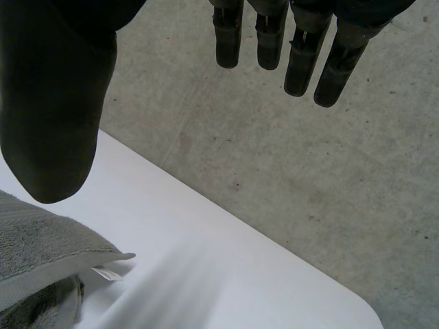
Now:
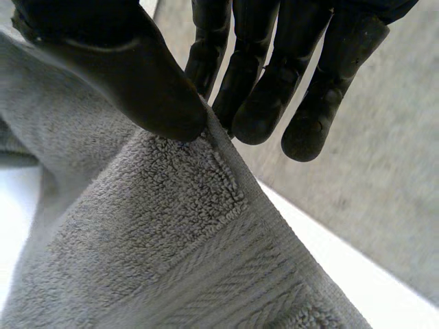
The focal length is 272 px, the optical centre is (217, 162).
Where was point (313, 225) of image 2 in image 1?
[213, 206]
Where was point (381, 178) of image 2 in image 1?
[265, 162]
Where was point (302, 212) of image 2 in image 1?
[202, 196]
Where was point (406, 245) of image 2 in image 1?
[283, 215]
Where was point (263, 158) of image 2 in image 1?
[166, 148]
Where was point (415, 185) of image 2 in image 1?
[289, 167]
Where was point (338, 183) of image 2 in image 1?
[232, 168]
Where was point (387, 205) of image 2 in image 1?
[270, 184]
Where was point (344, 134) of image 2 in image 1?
[236, 125]
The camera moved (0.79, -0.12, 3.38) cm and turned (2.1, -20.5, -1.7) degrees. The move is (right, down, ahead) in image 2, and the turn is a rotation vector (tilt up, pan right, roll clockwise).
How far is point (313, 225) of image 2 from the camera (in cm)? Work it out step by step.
Match in image 1: (213, 206)
Lens distortion: small
Corrected for the turn = (213, 206) rotated by (-2.1, 20.5, 1.7) degrees = (313, 221)
Disparity in y = 221 − 225 = -4 px, too small to triangulate
Depth ≈ 63.0 cm
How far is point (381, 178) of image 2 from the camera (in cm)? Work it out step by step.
Match in image 1: (265, 162)
Lens distortion: small
Corrected for the turn = (265, 162) rotated by (-2.1, 20.5, 1.7) degrees = (377, 176)
Disparity in x = 377 − 381 = -4 px, too small to triangulate
Depth ≈ 56.1 cm
